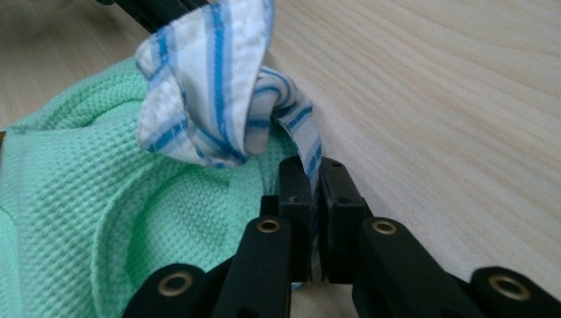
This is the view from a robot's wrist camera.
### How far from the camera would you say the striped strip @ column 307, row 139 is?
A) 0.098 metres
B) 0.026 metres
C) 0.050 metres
A

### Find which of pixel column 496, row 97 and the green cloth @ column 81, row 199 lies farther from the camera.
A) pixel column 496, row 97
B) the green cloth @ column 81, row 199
A

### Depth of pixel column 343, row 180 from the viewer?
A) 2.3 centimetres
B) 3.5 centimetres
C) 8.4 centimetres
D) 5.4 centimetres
C

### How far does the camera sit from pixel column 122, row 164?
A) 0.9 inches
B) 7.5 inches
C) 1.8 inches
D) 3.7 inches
D

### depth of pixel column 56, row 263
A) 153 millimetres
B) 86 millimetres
B

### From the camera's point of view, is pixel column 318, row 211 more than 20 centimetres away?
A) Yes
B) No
B

